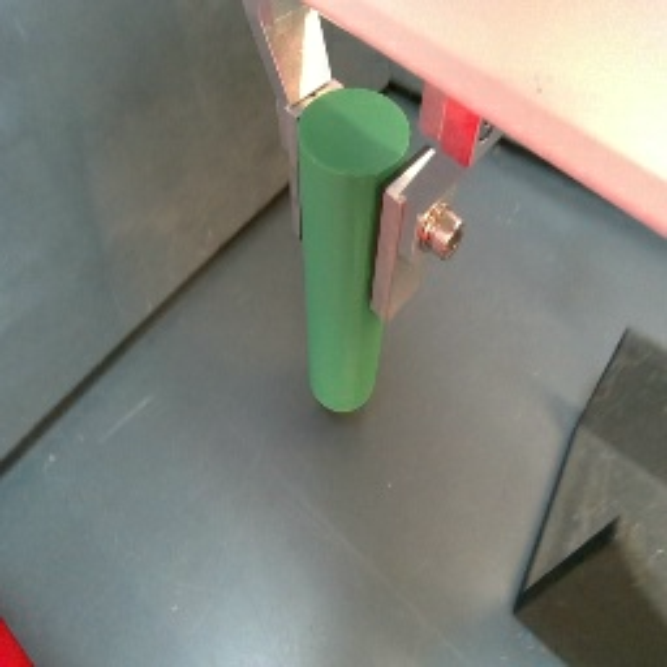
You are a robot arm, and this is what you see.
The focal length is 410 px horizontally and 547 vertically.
What distance is the surface at (x=389, y=379) from the camera at? In m, please. Around 0.217 metres
Need depth of the surface at (x=608, y=595) from the camera. In m, please. Around 0.119 metres
What is the distance between the camera and the surface at (x=522, y=264)? In m, please. Around 0.255 metres
ok so the surface at (x=220, y=35) and the surface at (x=45, y=543), which one is further away from the camera in this shot The surface at (x=220, y=35)
Between the surface at (x=441, y=295) and the surface at (x=564, y=587), which is nearer the lens? The surface at (x=564, y=587)
